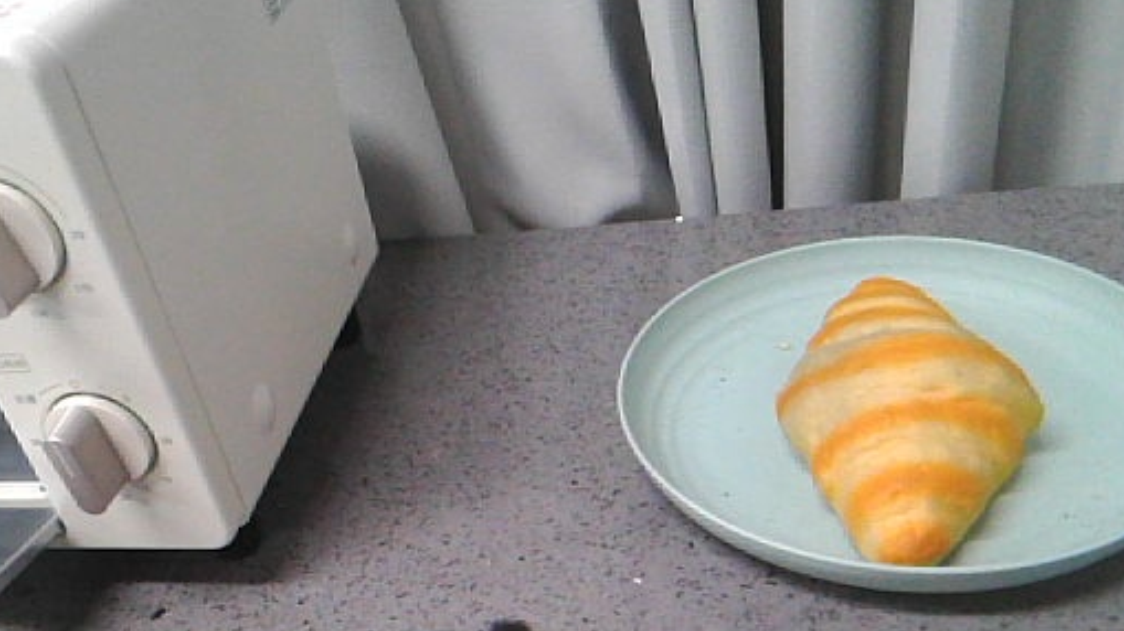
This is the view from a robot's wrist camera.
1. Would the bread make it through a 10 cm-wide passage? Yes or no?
Yes
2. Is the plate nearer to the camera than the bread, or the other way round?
bread
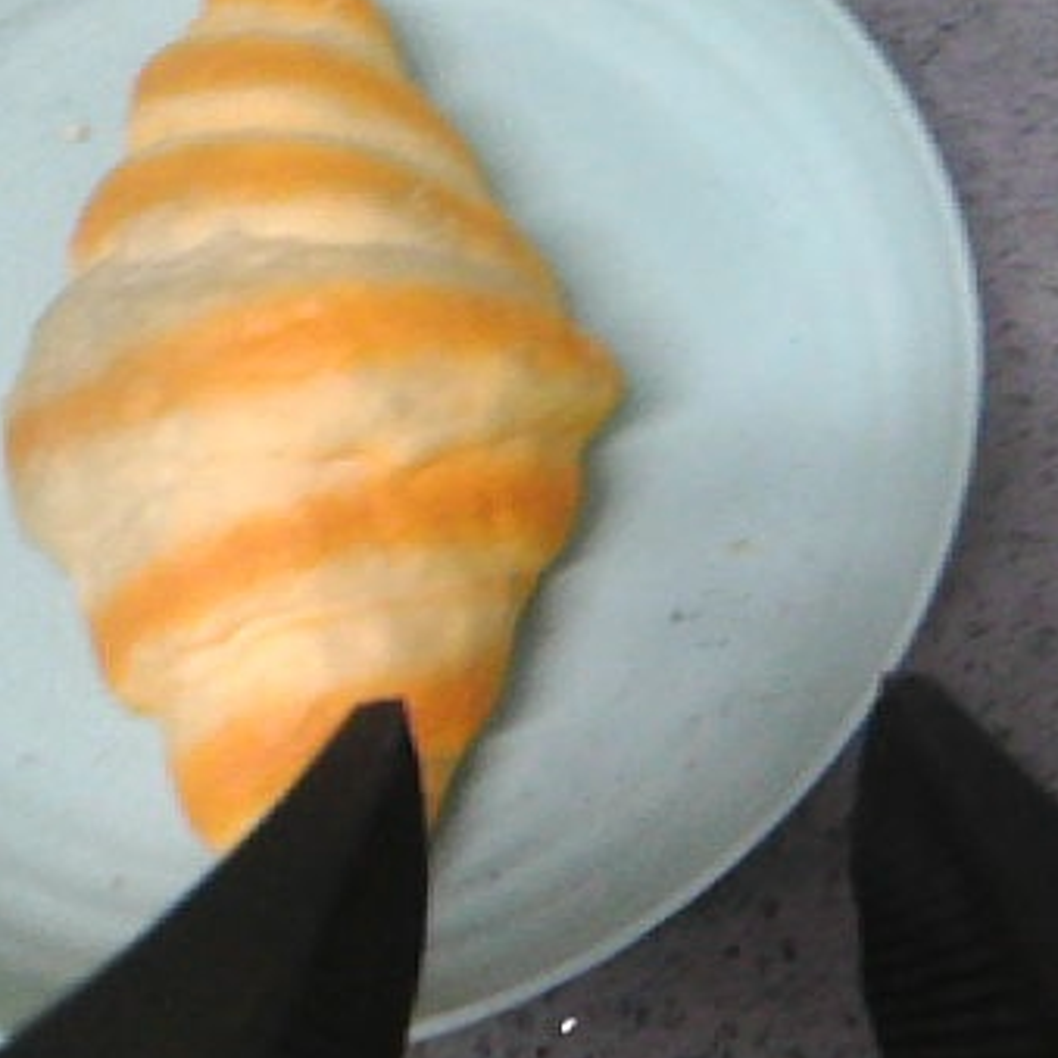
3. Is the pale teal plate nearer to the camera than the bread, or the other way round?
bread
